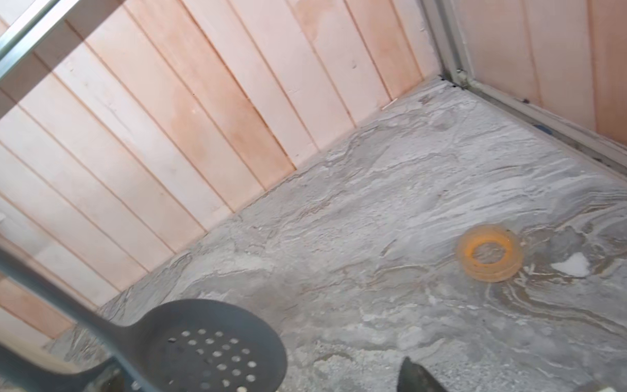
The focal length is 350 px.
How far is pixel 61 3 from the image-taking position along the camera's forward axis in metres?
0.384

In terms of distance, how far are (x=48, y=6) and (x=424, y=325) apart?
0.548 m

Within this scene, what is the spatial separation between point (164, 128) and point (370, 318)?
39.9cm

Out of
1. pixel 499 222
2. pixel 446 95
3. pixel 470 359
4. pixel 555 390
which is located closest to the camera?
pixel 555 390

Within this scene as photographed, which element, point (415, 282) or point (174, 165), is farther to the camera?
point (174, 165)

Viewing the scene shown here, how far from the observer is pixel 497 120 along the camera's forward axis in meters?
0.429

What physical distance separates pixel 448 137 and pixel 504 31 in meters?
0.128

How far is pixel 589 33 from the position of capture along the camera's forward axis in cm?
34.5

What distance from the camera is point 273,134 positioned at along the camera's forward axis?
0.563 m

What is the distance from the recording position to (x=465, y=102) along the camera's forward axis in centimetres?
47.5

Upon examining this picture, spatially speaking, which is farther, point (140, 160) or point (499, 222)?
point (140, 160)

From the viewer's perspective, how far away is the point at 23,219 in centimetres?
54.8

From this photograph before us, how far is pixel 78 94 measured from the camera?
1.538 feet

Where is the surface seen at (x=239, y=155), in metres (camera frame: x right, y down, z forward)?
(-0.129, -0.064, 0.569)

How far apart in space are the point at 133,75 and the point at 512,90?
52.1 centimetres

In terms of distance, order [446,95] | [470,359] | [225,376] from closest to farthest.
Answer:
[225,376]
[470,359]
[446,95]

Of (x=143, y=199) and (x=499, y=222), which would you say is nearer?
(x=499, y=222)

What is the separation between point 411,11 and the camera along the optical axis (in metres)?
0.514

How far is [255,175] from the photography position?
593mm

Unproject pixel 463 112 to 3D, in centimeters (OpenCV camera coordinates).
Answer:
(18.5, -10.0, 46.5)

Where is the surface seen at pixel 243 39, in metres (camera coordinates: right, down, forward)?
(-0.104, -0.210, 0.483)

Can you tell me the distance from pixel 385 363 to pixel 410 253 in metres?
0.106

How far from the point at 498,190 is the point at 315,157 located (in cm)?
29.6
